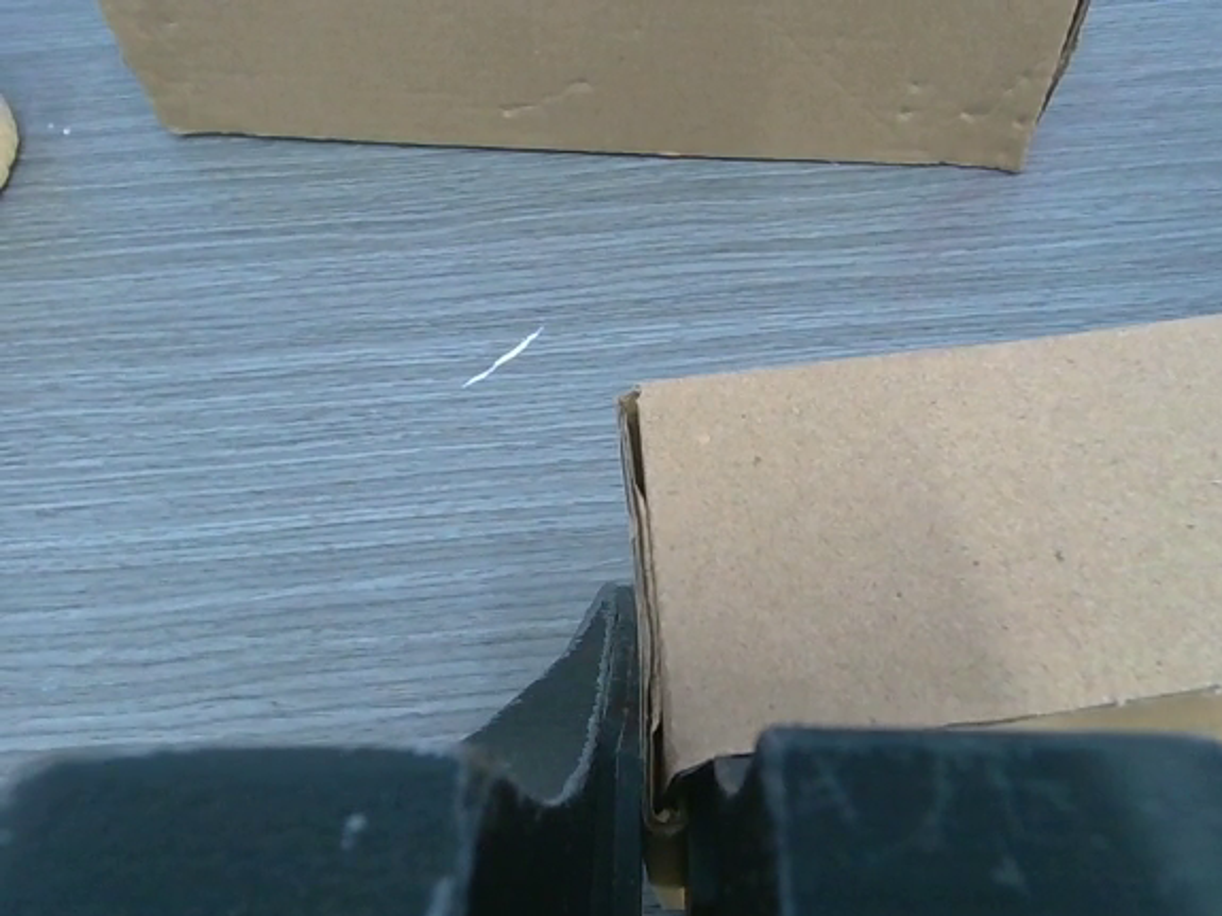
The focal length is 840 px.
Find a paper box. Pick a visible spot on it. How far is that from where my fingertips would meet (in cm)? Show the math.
Where the fingertips would meet: at (663, 617), depth ≈ 14.9 cm
Paper box: at (768, 79), depth ≈ 22.2 cm
Forward = object depth - fingertip depth = 22.2 - 14.9 = 7.3 cm
Right of the fingertips ≈ 2.6 cm
Down from the fingertips ≈ -13.5 cm
Distance = √(forward² + right² + down²) = √(7.3² + 2.6² + (-13.5)²) = 15.6 cm
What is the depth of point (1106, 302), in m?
0.216
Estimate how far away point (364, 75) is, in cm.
23.1
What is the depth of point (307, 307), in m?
0.224
